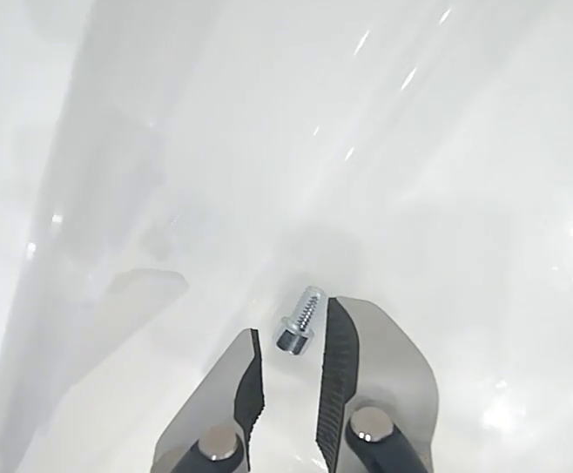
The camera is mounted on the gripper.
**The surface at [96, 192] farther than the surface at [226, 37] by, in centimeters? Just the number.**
2.7

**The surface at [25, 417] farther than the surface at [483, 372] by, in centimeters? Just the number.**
7.4

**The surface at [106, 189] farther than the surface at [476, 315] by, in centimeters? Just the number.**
2.1

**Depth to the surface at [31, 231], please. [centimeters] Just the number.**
16.2

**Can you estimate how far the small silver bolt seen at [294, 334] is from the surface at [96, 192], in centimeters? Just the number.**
8.3

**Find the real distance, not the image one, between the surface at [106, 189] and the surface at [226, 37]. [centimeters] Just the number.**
6.4

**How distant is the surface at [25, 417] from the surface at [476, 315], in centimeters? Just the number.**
21.8

